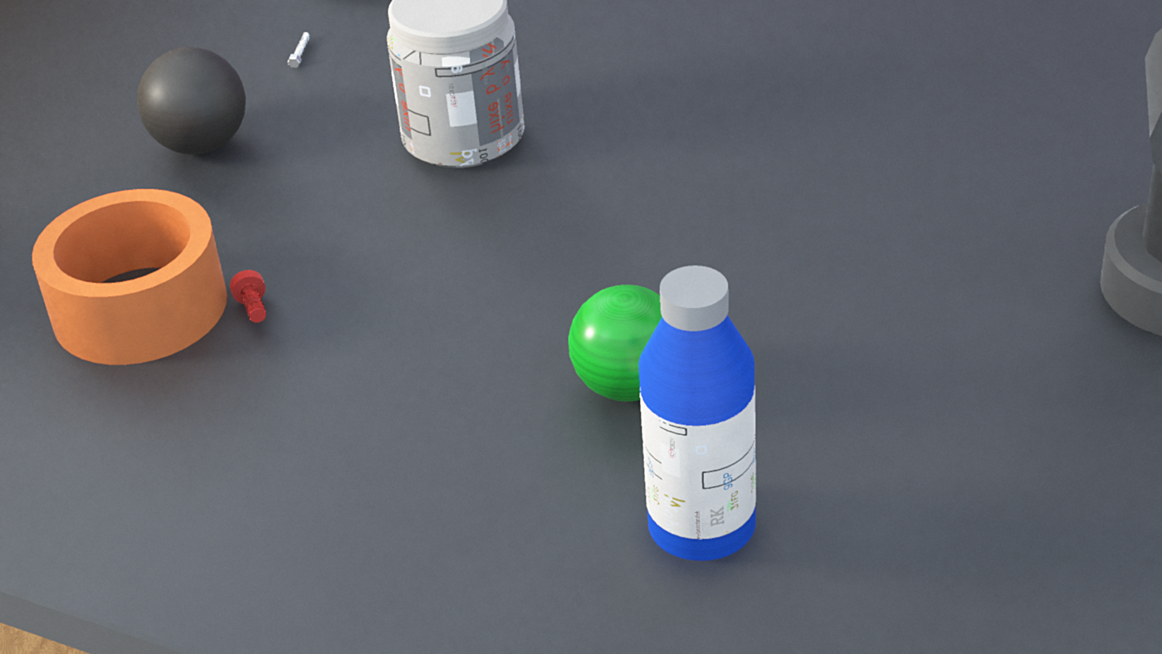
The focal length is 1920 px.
distance camera the bolt @ [250, 293]
(in inches) Return JSON.
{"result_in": 42.4}
Depth order question: does the ball @ [613, 339] come after the jar @ [456, 80] going away from the camera? Return JSON.
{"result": false}
Figure out whether the point at [162, 226] or the point at [42, 102] is nearer the camera. Return JSON.
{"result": "point at [162, 226]"}
Camera-to-point at [464, 420] range in inches? Return JSON.
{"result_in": 39.6}
For the point at [648, 361] and the point at [139, 251], which is farther from the camera? Return JSON.
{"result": "point at [139, 251]"}
Tell me how far it is between the bolt @ [250, 293] and the jar @ [456, 80]. (in inches) Return JSON.
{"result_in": 7.1}
Looking at this photo, what's the depth of the point at [955, 267] in inches? Return JSON.
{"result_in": 42.4}
